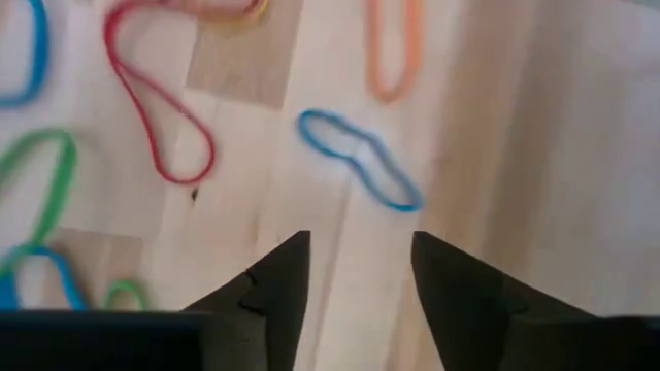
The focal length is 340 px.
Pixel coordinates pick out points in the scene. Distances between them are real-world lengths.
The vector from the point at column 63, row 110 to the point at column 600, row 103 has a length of 30.6 cm.
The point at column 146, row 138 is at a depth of 15.7 cm.
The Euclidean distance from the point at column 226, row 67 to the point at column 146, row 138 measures 5.1 cm.
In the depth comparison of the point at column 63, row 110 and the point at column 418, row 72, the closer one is the point at column 63, row 110.
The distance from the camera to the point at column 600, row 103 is 21.8 cm.
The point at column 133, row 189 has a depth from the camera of 15.7 cm.
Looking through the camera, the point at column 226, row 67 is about 16.3 cm away.
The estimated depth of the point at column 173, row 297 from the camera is 16.5 cm.
